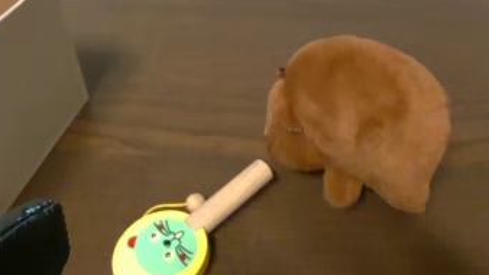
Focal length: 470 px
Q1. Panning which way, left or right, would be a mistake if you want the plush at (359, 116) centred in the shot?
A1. left

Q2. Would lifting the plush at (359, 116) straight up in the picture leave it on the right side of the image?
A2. yes

